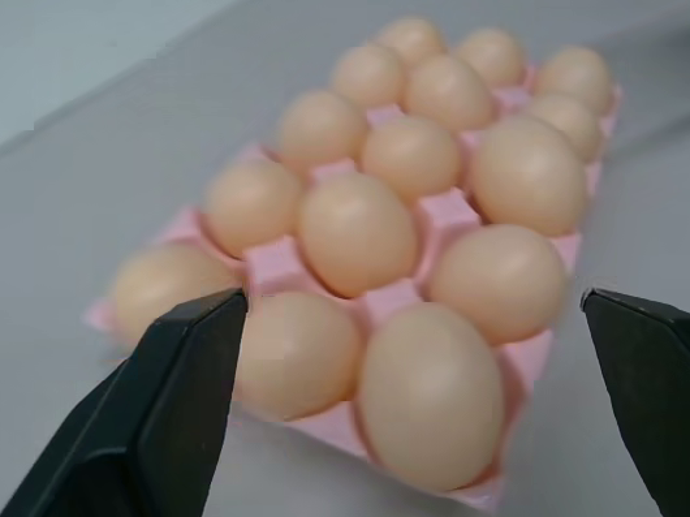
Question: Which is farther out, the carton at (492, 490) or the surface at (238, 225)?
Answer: The surface at (238, 225) is farther.

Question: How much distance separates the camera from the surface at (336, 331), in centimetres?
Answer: The surface at (336, 331) sits about 14.2 cm away.

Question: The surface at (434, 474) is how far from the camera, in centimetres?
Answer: Roughly 12.0 cm from the viewpoint.

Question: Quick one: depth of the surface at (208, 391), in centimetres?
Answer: It's about 7.9 cm away.

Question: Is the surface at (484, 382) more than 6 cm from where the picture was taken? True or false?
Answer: True

